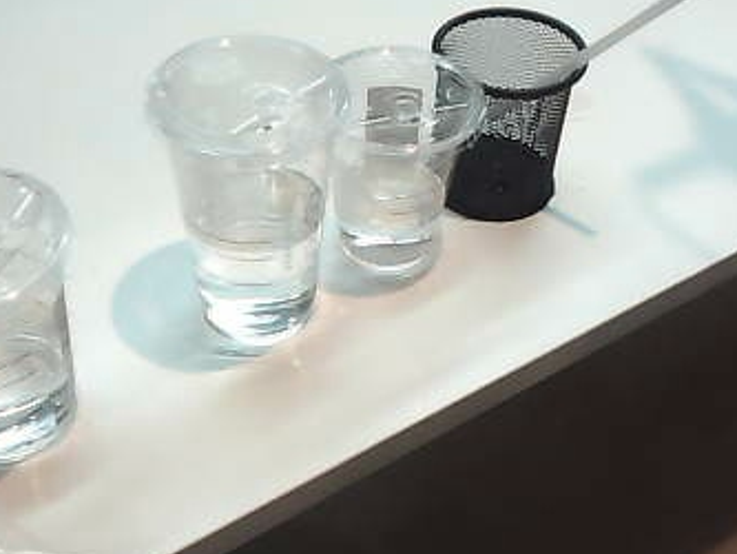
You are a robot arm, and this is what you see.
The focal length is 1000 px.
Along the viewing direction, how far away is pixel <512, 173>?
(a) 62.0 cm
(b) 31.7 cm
a
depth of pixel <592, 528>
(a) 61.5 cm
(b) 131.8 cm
b
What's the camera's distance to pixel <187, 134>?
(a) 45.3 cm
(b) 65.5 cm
a
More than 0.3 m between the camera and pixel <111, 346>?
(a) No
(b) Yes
b
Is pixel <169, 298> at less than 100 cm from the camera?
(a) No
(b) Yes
b
